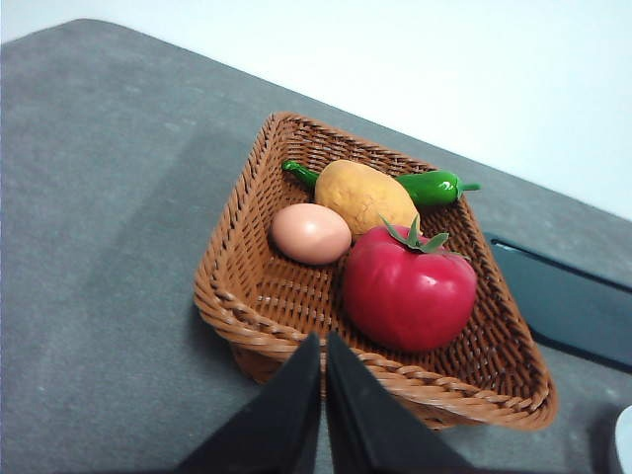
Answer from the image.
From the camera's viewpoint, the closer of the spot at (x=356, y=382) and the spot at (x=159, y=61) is the spot at (x=356, y=382).
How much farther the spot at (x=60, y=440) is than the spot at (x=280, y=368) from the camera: 8.8cm.
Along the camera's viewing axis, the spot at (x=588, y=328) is 43.7cm out.
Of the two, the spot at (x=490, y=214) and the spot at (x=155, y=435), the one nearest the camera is the spot at (x=155, y=435).
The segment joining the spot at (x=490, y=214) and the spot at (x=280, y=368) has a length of 54.6cm.
